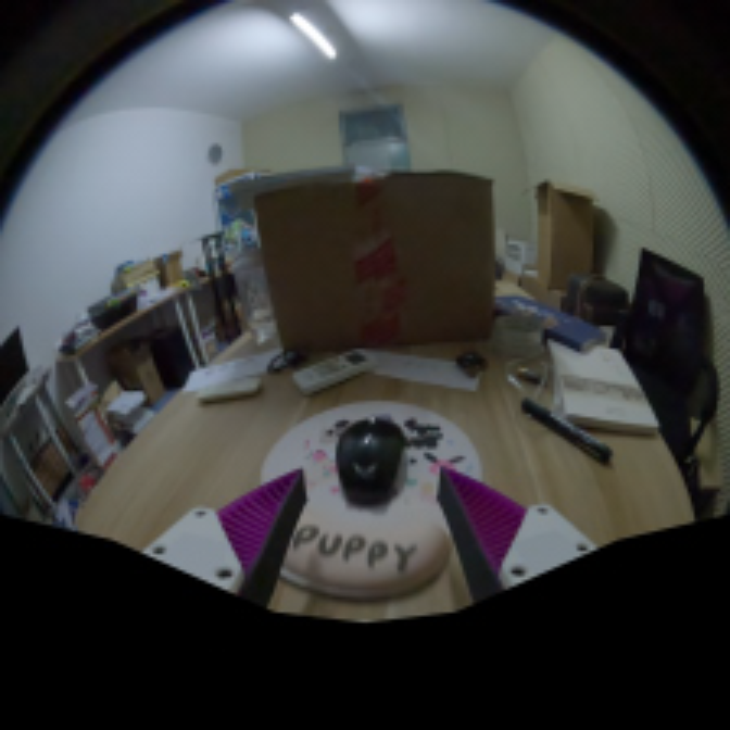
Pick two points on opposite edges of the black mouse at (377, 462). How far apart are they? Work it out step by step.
Actual size: about 6.1 cm
Edge pixels: (337, 462), (402, 462)
Apparent size = 402 - 337 = 65 px
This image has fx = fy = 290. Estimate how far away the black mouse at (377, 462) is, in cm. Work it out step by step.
Depth = focal length * actual size / apparent size = 290 * 6.1 / 65 = 27.2 cm
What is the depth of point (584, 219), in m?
1.338
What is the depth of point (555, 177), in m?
1.883
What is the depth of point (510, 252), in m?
2.807
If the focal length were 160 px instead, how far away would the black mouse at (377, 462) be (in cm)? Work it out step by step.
Depth = focal length * actual size / apparent size = 160 * 6.1 / 65 = 15.0 cm
